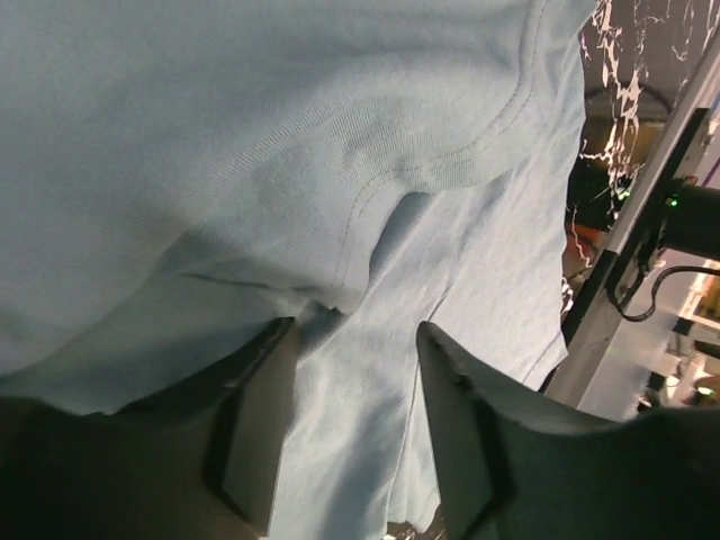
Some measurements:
the cloth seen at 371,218 axial distance ahead of gripper (centimetres) = 3.1
end effector lateral offset to the cloth (centimetres) = right 0.5
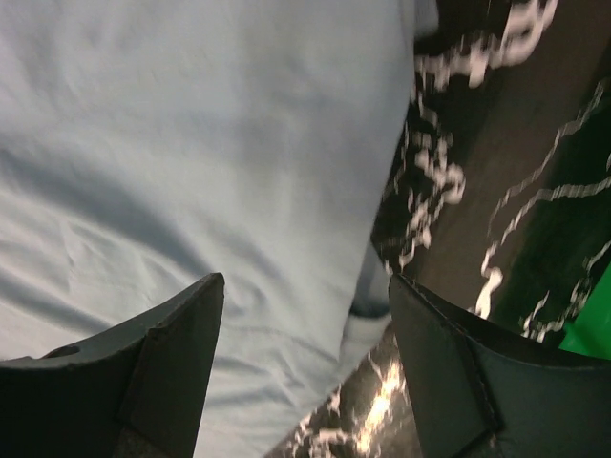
the cloth seen at 187,138 axial distance ahead of gripper (centimetres) = 8.2
end effector lateral offset to the cloth seen at 187,138 (centimetres) = left 6.1
